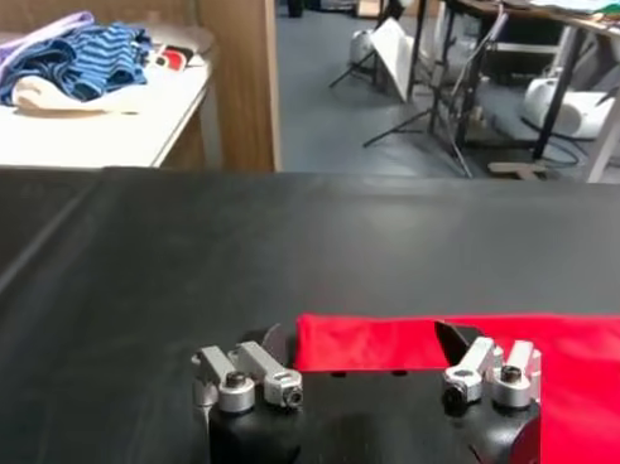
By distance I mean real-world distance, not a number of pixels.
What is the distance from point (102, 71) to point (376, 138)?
183.2 centimetres

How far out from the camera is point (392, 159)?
7.217 feet

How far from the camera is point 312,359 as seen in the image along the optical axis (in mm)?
272

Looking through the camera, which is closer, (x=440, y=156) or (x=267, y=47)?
(x=267, y=47)

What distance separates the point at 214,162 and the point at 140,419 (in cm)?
87.6

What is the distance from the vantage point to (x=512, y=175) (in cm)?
202.9

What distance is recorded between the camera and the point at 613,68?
2.312 metres

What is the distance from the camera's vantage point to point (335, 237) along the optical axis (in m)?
0.380

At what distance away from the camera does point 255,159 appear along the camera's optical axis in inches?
39.26

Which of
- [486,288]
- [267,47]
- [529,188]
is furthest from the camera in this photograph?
[267,47]

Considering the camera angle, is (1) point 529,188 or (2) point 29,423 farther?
(1) point 529,188

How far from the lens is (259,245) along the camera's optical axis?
1.219 ft

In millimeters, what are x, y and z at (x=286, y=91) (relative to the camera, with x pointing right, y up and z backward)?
(-167, 1012, -3015)

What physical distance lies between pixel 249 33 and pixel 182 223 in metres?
0.574

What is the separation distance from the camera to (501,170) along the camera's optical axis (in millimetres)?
2072

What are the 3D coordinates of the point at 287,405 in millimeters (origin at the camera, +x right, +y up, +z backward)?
(-8, -64, -155)

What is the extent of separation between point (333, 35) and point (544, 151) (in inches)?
112.78

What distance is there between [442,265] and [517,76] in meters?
3.774

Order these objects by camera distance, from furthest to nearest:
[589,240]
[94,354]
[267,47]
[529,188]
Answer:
[267,47], [529,188], [589,240], [94,354]

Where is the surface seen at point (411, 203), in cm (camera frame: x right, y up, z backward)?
(10.6, 3.0, -42.6)

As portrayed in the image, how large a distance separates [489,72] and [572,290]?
3.733 meters

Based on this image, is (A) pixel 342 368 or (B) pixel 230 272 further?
(B) pixel 230 272

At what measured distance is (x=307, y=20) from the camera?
4.927 meters
